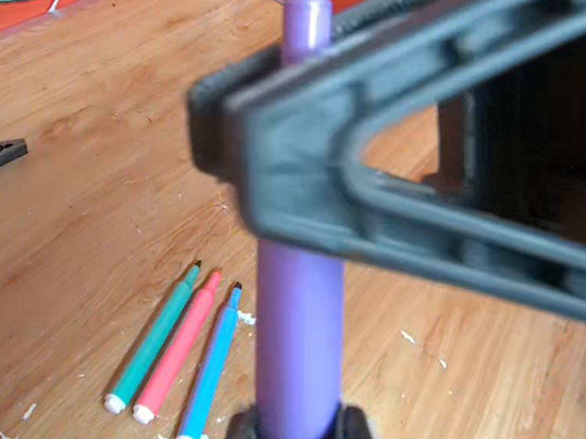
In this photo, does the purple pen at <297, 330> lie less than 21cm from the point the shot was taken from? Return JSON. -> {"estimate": true}
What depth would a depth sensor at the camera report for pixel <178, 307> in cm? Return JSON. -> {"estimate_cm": 41.9}
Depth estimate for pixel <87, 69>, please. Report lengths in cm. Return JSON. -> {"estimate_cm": 56.8}
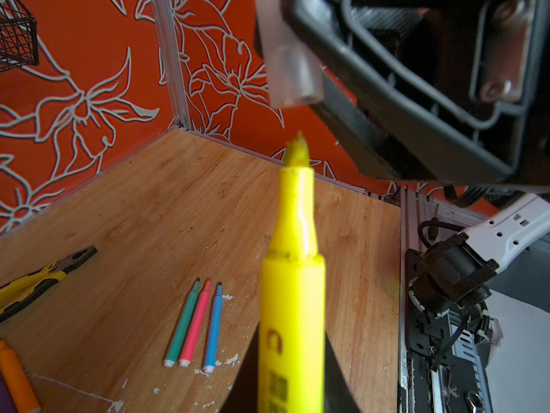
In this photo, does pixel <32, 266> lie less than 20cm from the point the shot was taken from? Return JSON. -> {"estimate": false}
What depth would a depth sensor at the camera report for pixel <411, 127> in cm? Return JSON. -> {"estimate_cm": 6.5}
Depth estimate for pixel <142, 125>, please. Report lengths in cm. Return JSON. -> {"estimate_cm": 67.4}
